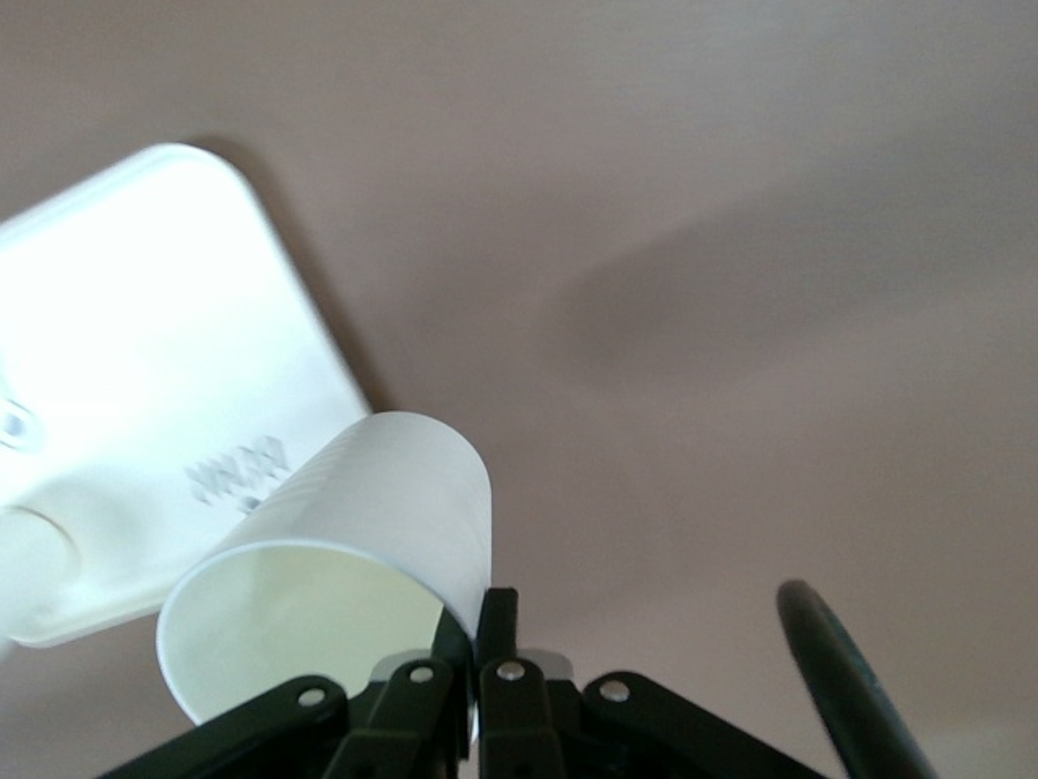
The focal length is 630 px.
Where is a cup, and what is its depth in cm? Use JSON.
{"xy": [336, 576], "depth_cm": 18.7}
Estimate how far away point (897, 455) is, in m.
0.32
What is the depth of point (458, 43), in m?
0.27
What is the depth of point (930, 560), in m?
0.34
